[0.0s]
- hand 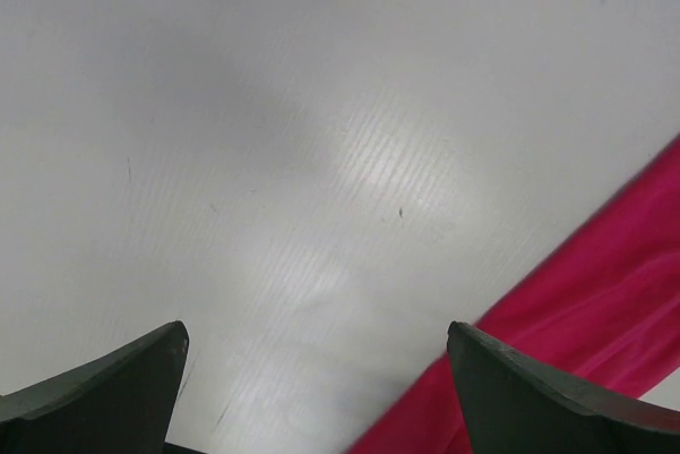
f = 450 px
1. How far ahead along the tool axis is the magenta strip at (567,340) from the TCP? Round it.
The gripper's remaining advance to be level with the magenta strip at (567,340) is 0.12 m.
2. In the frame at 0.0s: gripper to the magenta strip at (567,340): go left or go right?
With the gripper as reference, the magenta strip at (567,340) sits to the right.
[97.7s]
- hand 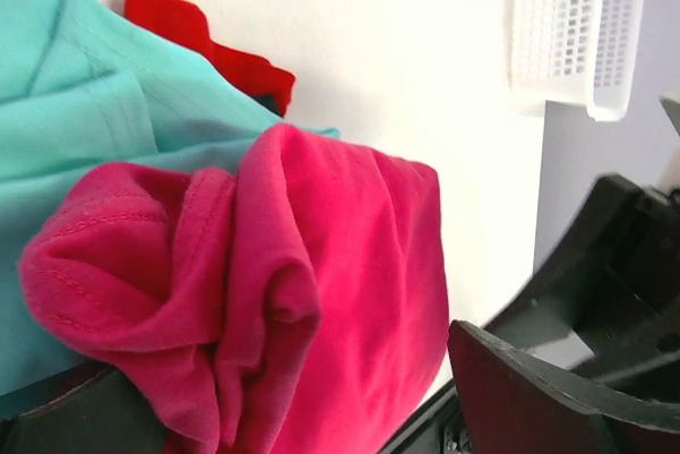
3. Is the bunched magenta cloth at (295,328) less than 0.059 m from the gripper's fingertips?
Yep.
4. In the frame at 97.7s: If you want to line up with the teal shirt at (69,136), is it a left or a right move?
Relative to the gripper, the teal shirt at (69,136) is on the left.
